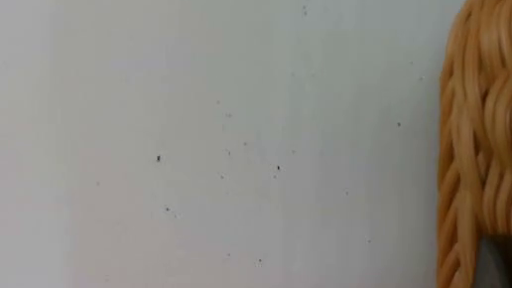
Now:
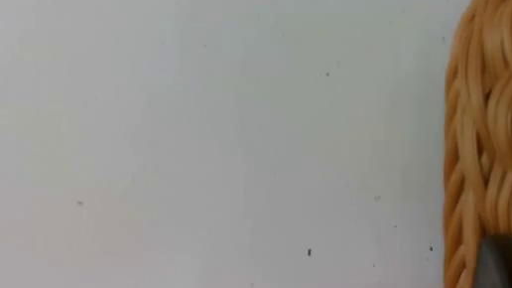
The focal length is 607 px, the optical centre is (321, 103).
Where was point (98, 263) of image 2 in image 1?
out of view
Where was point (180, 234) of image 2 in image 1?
[32, 130]
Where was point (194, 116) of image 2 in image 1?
[53, 19]
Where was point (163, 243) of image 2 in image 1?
[14, 137]
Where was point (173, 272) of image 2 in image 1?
[23, 165]
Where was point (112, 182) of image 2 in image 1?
out of view
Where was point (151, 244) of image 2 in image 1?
[2, 136]
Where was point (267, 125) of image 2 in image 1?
[128, 37]
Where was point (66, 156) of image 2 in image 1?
out of view
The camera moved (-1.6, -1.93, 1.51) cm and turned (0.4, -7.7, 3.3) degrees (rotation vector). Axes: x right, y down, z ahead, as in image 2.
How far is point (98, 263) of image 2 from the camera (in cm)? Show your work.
In image 1: out of view, so can't triangulate
Depth ≈ 13.4 cm
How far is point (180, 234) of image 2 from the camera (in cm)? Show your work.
In image 1: (32, 130)
Lens distortion: small
With the camera's turn undone = (32, 130) rotated by (-0.4, 7.7, -3.3) degrees = (128, 146)
Parallax in y = 146 - 234 = -88 px
Pixels from centre = 146 - 103 = 43 px
Depth = (focal length × move down - pixels from centre × move ahead) / parallax = (607 × (-1.93) - 43 × 1.51) / (-88) = (-1171.51 - 64.93) / (-88) = -1236.44 / (-88) = 14.1 cm
